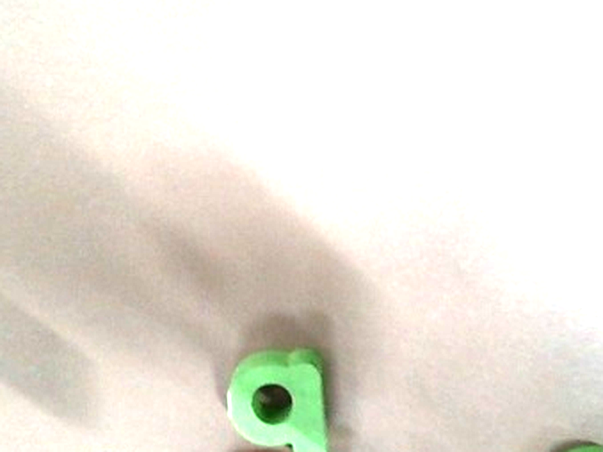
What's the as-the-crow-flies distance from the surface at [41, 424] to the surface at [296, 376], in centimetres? 7.2 cm
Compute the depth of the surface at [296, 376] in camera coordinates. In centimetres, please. 17.0 cm
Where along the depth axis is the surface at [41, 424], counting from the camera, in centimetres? 18.3 cm
